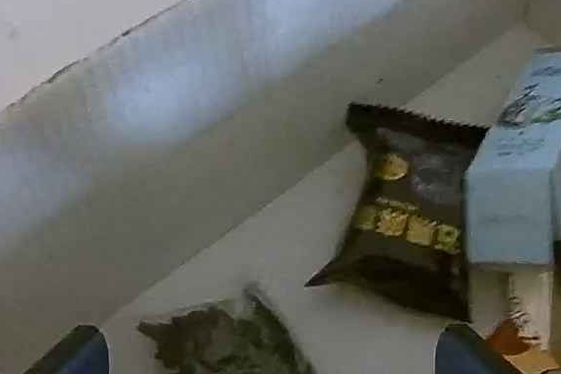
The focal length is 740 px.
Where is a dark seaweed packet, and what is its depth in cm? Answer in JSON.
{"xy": [404, 247], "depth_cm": 23.1}
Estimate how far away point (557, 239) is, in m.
0.23
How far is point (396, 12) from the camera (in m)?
0.24
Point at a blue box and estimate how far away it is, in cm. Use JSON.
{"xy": [529, 176], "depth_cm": 22.1}
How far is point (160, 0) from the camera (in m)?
0.34
